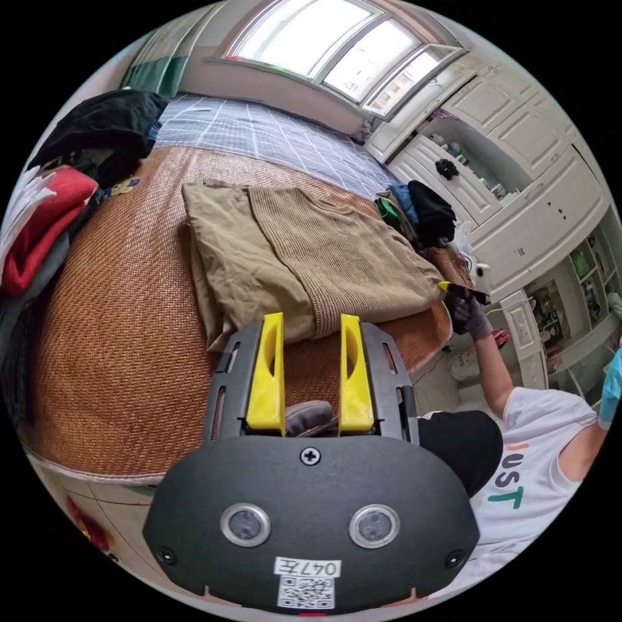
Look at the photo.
Input: Which is the closer of the two, point column 199, row 282 or point column 263, row 164?
Output: point column 199, row 282
Input: depth of point column 399, row 212
A rough figure will do.
Output: ~1177 mm
Input: Check whether the distance from the camera to point column 416, row 322 is below 2000 mm.
Output: yes
Input: Please report the distance between the lens and point column 462, row 345. A rough figure will do.
Output: ~2513 mm
Input: distance from camera to point column 449, row 253? A rough figure will do.
Output: ~1115 mm
Input: Work out how far point column 446, row 389 is from the camera's viewpoint. A rough figure will do.
Output: ~2380 mm
Input: Find the distance between point column 446, row 389 and point column 199, row 282. A rough figure will do.
Output: ~3407 mm
Input: Please estimate how far point column 416, row 322 lies from point column 462, row 345. A rough figure will do.
Output: ~2781 mm
